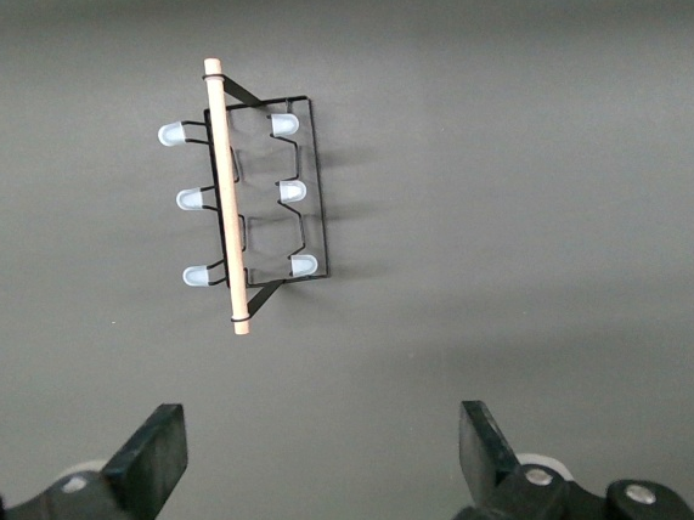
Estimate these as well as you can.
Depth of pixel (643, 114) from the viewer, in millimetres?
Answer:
570mm
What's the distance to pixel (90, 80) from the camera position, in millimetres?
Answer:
594mm
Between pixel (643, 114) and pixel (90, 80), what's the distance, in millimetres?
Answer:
693mm
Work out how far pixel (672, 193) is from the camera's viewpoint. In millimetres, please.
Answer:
583mm
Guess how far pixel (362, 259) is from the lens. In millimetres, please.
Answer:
611mm
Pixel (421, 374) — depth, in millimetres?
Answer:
631mm
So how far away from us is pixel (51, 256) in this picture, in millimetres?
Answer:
629mm
